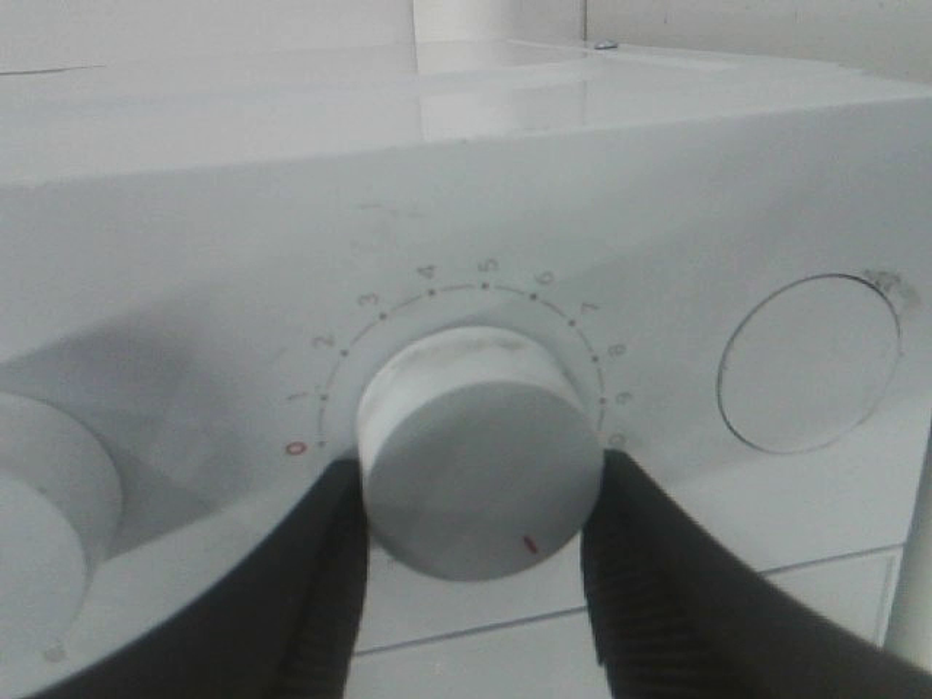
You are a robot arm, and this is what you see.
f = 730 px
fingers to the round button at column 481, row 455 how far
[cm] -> Estimated at 1.9 centimetres.
